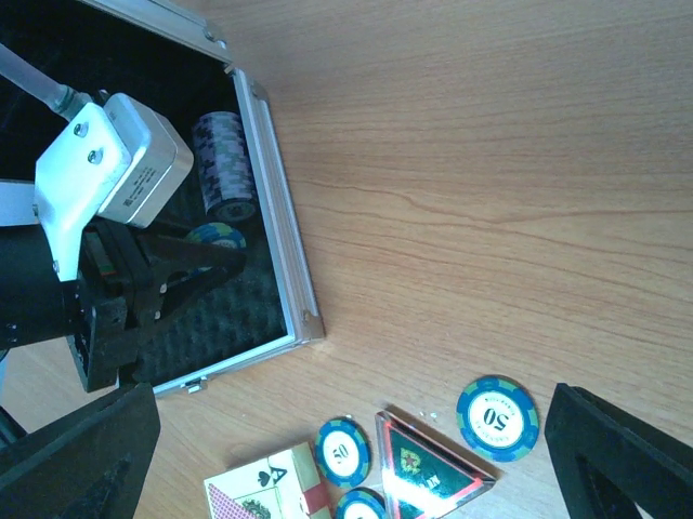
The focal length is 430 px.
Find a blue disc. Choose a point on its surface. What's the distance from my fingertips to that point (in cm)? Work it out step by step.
Where the fingertips would meet: at (351, 408), depth: about 9.5 cm
Blue disc: at (496, 411), depth: about 20.9 cm
Forward = object depth - fingertip depth = 20.9 - 9.5 = 11.4 cm
Right of the fingertips: about 7.3 cm
Down from the fingertips: about 4.2 cm
Distance = sqrt(forward^2 + right^2 + down^2) = sqrt(11.4^2 + 7.3^2 + 4.2^2) = 14.2 cm
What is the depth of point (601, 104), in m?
0.197
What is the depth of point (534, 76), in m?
0.216
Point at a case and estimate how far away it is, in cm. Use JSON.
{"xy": [149, 49], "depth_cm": 29.4}
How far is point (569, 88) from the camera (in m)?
0.206
